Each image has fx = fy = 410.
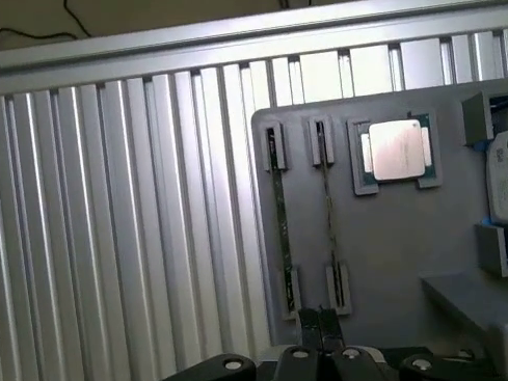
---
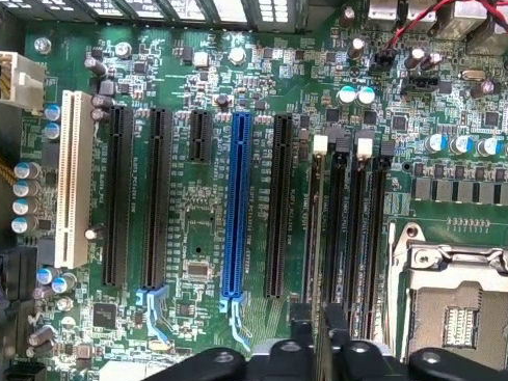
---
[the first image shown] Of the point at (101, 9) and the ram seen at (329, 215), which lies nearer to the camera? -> The ram seen at (329, 215)
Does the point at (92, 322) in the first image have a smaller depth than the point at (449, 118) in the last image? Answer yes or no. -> No
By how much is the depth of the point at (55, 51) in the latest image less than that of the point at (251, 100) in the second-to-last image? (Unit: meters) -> 0.115 m
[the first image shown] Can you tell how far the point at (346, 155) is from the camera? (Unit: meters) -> Around 0.310 m
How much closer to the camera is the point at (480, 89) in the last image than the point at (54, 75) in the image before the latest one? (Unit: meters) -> 0.166 m
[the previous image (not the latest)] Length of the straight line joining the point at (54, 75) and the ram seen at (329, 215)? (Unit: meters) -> Around 0.254 m
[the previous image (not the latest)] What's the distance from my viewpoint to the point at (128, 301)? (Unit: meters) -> Around 0.342 m
